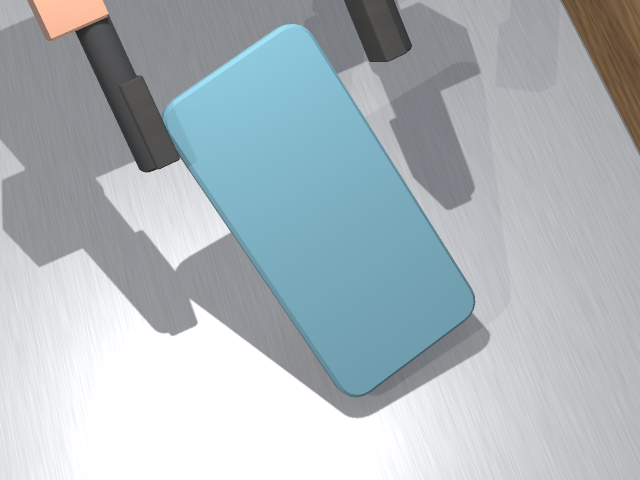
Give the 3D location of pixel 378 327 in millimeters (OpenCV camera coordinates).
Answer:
(25, 37, 554)

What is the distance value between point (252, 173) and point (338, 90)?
1.95 inches

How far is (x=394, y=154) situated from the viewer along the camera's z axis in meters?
0.637

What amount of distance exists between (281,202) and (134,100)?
75 mm

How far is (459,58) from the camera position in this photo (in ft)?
2.191

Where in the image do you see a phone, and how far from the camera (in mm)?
(319, 209), 539 mm

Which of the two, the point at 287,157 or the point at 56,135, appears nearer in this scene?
the point at 287,157

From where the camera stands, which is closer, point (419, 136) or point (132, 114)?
point (132, 114)

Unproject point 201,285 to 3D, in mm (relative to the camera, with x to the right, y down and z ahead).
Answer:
(-54, 21, 598)

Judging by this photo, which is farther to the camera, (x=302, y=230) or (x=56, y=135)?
(x=56, y=135)

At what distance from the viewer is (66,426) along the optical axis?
0.562 m

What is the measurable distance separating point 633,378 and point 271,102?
202 millimetres

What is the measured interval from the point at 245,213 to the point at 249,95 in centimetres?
4.8

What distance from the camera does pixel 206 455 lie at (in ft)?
1.821

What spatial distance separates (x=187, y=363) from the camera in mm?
578

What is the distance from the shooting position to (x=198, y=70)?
0.663m

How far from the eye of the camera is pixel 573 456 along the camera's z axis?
1.822ft

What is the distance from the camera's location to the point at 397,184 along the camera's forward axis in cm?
54.8
